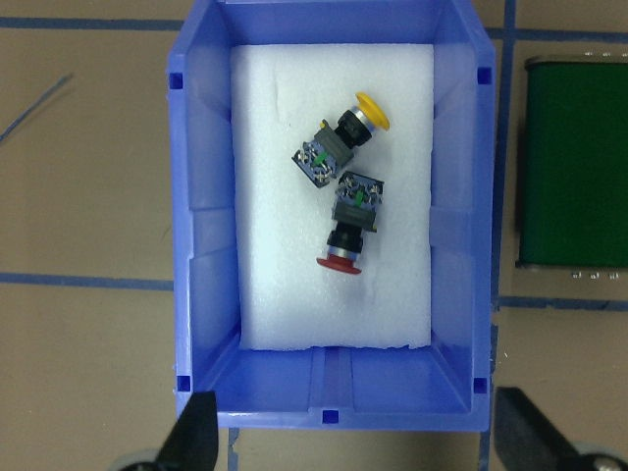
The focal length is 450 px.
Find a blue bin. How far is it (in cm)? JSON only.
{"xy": [430, 388], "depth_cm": 32.2}
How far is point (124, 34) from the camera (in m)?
0.411
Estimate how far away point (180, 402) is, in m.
0.288
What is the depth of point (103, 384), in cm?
43.5
